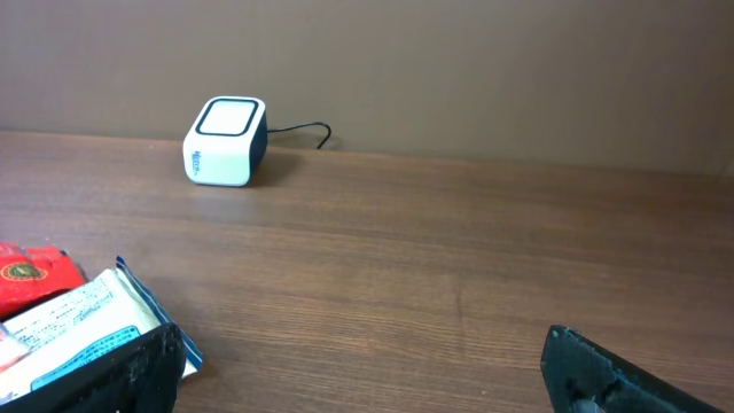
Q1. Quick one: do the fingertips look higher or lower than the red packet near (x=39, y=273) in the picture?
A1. The fingertips are lower in the picture.

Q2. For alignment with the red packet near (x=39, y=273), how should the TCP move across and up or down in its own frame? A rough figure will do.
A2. Move the gripper 269 millimetres left and 107 millimetres down.

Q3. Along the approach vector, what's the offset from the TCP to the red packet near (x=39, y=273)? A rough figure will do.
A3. Around 180 millimetres to go.

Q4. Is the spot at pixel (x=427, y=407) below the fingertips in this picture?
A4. Yes.

